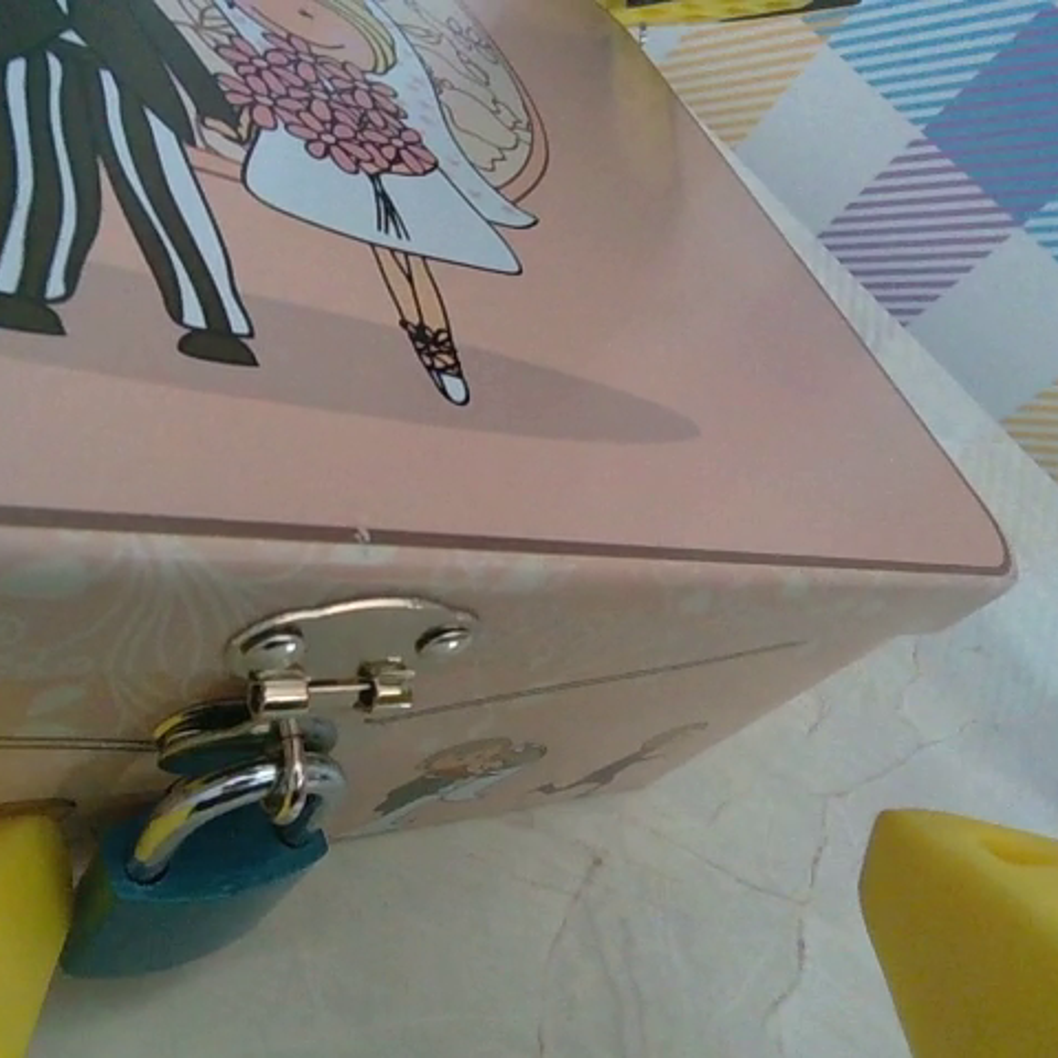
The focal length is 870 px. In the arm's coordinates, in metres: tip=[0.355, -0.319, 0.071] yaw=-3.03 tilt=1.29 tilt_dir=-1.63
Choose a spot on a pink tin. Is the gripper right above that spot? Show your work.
Pink tin: pixel (646, 331)
Where the gripper would land: (279, 993)
Error right in the image: about 0.008 m
Error up in the image: about 0.061 m
Image right, in the arm's axes = (cos(yaw), sin(yaw)) = (cos(-3.03), sin(-3.03)) = (-0.994, -0.111)
Image up, in the arm's axes = (-sin(yaw), cos(yaw)) = (0.111, -0.994)
Move = error right * image right + error up * image up = 0.008 * (-0.994, -0.111) + 0.061 * (0.111, -0.994) = (-0.001, -0.062) m
Target = tip + move = (0.355, -0.319) + (-0.001, -0.062) = (0.354, -0.381) m
Distance to move = sqrt((-0.001)^2 + (-0.062)^2) = 0.062 m
Lined up (within 0.02 m)? 0.062 >= 0.02, so no
